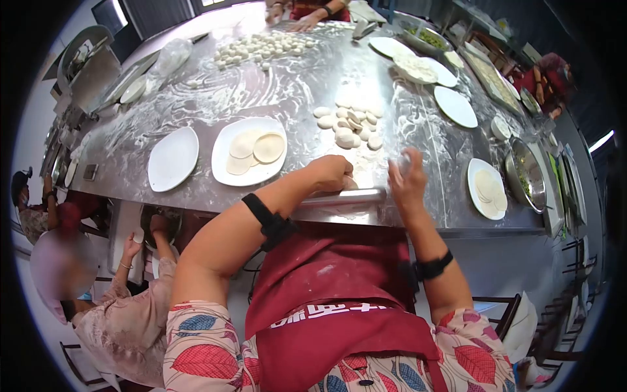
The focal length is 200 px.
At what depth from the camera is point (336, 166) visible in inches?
13.08

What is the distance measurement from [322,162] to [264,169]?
16.0 centimetres

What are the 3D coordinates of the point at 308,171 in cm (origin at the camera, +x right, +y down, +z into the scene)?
(-1.2, -4.5, 29.4)

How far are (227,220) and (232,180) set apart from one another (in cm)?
19.4

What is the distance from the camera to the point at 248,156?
0.428 metres

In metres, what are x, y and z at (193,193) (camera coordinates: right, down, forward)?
(-0.294, -0.021, 0.411)

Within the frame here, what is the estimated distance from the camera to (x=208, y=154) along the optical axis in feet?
1.430

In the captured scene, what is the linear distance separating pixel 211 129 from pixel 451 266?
0.639m

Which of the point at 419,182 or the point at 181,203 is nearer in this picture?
the point at 419,182

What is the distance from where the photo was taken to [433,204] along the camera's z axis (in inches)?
16.59

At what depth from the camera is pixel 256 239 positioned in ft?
0.872

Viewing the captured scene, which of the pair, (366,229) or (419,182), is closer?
(419,182)

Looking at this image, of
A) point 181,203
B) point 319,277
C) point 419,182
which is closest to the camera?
point 419,182

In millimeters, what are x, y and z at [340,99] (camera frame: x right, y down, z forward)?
(66, -282, 498)

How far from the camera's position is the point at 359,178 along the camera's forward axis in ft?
1.407

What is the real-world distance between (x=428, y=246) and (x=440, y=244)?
1.14 inches

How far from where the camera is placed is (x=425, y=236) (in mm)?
316

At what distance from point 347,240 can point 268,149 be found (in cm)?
27.3

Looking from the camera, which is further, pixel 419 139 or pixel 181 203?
pixel 419 139

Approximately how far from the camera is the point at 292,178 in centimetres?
28.3

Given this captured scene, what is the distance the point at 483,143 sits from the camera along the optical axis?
494 millimetres

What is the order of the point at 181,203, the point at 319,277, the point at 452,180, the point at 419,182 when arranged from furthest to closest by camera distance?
the point at 452,180 → the point at 181,203 → the point at 319,277 → the point at 419,182

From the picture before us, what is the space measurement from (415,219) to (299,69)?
0.549 metres
